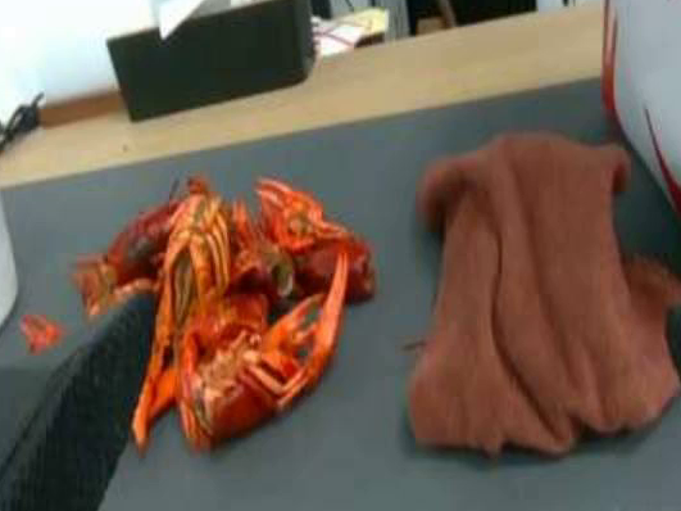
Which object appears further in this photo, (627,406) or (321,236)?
(321,236)

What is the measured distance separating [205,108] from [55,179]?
7.34 inches

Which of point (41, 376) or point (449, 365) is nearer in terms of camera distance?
point (41, 376)

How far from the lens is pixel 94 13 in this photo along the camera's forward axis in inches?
34.25

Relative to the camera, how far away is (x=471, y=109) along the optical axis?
56.7 cm

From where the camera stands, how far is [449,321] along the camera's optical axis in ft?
0.925

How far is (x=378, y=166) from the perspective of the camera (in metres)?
0.513

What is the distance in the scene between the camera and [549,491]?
0.231 meters

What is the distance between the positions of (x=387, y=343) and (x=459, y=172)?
0.078 m

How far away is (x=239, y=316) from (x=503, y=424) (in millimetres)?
148

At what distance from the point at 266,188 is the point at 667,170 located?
256 mm

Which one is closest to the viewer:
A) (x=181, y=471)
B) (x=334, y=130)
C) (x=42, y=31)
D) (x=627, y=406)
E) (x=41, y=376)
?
(x=41, y=376)

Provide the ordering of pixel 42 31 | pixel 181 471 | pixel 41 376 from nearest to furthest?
1. pixel 41 376
2. pixel 181 471
3. pixel 42 31

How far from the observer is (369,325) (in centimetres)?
34.1

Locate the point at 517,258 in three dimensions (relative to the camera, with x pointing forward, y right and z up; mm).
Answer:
(264, 75, -1)

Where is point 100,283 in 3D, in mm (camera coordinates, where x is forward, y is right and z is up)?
(393, -149, -13)

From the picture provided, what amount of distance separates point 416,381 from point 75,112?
2.478 feet

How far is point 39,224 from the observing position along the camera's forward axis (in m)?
0.582

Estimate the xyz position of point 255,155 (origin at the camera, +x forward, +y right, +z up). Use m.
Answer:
(0.595, -0.079, 0.070)

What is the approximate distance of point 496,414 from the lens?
0.239 meters

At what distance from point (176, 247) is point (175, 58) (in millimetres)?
461

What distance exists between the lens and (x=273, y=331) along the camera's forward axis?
0.325m
